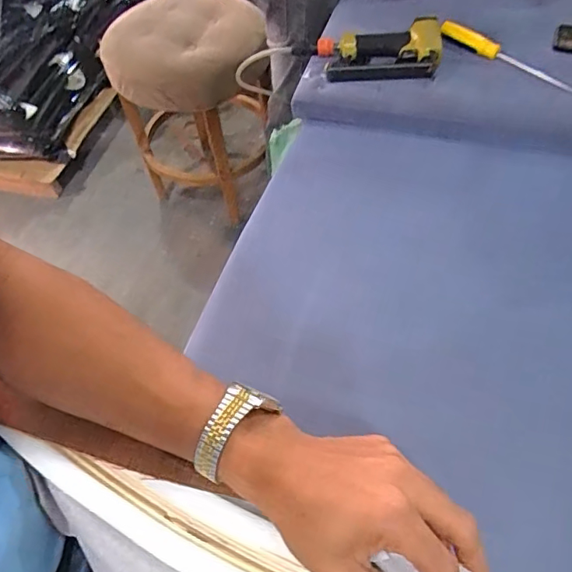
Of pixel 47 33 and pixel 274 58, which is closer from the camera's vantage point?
pixel 274 58

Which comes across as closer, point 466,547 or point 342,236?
point 466,547

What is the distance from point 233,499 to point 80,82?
205.2 centimetres

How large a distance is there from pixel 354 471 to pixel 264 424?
0.064m

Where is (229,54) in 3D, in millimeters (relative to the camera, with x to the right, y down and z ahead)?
(-145, -596, 1282)

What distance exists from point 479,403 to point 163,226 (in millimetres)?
1522

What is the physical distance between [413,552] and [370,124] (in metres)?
0.706

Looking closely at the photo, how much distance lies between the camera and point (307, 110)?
33.99 inches

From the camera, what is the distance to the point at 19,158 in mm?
1776

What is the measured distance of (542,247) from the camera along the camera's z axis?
2.098 ft

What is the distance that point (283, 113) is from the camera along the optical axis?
4.254 feet

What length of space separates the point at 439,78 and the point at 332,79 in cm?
17.9

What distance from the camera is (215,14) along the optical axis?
4.579 ft

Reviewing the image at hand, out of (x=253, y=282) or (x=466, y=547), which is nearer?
(x=466, y=547)

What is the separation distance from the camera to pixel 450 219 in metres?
0.693

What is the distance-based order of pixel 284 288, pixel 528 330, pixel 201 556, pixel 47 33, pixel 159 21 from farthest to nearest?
1. pixel 47 33
2. pixel 159 21
3. pixel 284 288
4. pixel 528 330
5. pixel 201 556

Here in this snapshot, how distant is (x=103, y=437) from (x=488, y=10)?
1.024 m

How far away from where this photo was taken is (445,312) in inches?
23.77

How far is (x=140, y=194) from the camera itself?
1874mm

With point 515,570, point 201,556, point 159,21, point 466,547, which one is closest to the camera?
point 466,547

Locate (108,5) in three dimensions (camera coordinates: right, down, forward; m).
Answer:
(-0.710, -1.129, 2.011)

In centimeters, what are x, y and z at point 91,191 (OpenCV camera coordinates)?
(-72.1, -35.5, 188.2)

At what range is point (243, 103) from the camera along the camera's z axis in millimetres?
1762
